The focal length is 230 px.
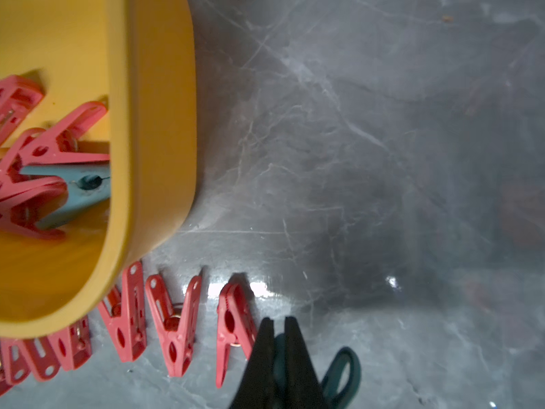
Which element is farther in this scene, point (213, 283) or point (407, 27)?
point (213, 283)

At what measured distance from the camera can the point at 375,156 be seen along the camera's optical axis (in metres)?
0.114

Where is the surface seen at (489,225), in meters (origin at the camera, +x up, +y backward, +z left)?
(-0.009, -0.110, -0.104)

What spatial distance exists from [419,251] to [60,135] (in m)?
0.198

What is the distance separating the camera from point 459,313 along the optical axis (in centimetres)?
11.7

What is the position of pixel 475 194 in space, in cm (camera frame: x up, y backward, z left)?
(0.4, -11.0, -9.6)

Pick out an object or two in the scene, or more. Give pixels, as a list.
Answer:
- teal pin (343, 368)

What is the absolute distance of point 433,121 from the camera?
0.356 ft

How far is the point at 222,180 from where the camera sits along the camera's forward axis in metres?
0.126

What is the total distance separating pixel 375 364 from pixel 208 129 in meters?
0.150

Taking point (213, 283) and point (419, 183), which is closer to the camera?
point (419, 183)

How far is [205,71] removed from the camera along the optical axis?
4.75 inches

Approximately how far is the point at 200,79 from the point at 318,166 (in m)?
0.077

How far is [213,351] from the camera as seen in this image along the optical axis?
140 mm

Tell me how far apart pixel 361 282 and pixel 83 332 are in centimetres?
17.5

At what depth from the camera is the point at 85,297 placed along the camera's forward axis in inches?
2.68

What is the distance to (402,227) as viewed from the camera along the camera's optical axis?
0.381 ft

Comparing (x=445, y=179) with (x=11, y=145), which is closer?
(x=445, y=179)
